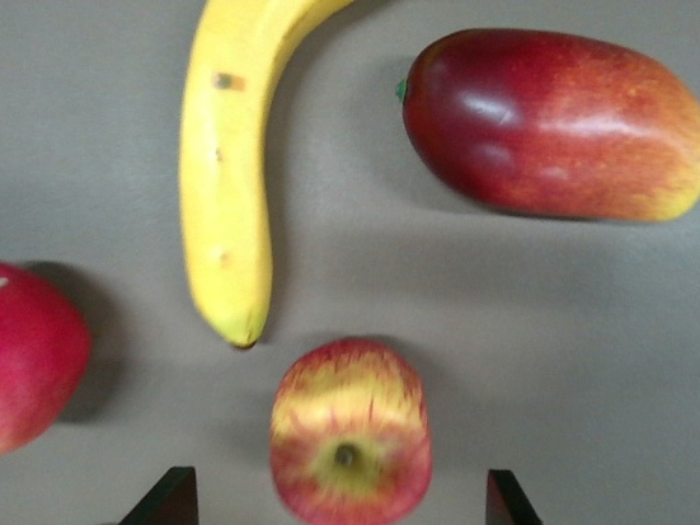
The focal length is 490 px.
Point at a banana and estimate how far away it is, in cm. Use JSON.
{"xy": [226, 165], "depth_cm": 18.7}
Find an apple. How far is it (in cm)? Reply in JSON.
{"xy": [348, 431], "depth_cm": 17.6}
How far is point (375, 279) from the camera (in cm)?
23.0
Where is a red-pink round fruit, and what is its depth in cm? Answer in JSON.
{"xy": [13, 355], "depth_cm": 18.1}
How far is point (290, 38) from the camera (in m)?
0.188
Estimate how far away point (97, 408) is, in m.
0.242
